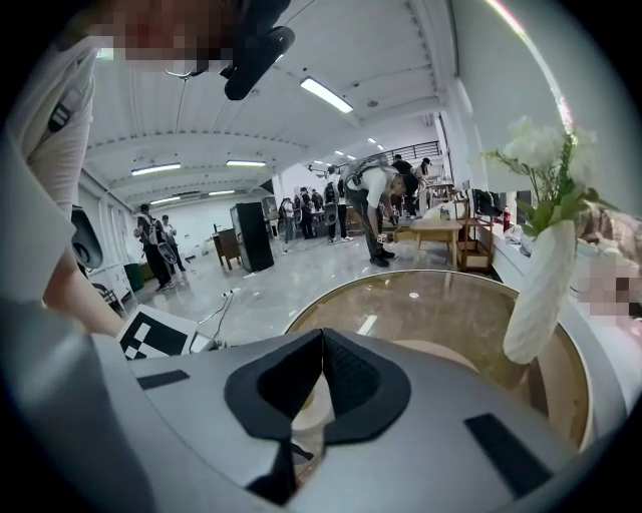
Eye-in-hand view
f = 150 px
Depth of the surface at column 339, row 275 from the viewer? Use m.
1.73

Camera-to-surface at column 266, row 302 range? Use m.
1.37

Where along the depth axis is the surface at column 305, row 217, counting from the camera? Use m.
4.65

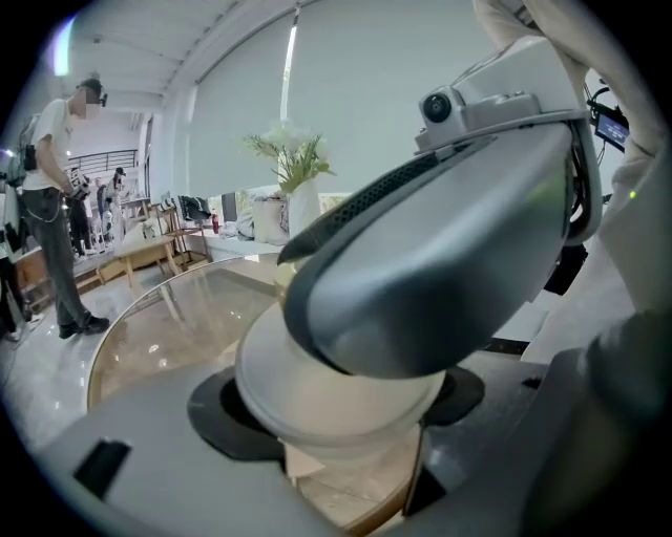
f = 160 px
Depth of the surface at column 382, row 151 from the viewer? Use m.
0.70

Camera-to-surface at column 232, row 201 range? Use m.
1.36

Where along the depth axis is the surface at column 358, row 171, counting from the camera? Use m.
0.78

